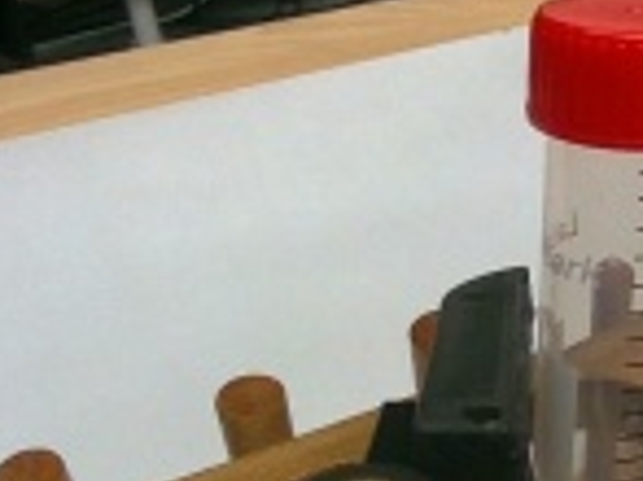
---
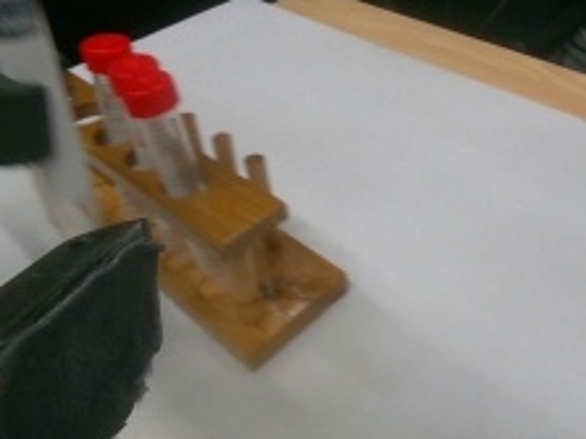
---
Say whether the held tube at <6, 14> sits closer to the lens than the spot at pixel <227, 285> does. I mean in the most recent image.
yes

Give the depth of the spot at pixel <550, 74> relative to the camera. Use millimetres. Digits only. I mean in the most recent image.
477

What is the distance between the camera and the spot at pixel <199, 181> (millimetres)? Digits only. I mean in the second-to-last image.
328

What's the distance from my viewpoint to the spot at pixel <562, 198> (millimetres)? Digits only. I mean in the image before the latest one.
80

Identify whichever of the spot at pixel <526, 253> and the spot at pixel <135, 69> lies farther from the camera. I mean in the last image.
spot at pixel <526, 253>

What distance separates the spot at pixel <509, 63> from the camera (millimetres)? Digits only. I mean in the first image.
374

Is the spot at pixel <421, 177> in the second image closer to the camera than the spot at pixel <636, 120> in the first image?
no

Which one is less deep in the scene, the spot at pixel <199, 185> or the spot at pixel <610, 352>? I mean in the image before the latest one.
spot at pixel <610, 352>

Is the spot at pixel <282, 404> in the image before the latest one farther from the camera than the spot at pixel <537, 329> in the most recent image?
no

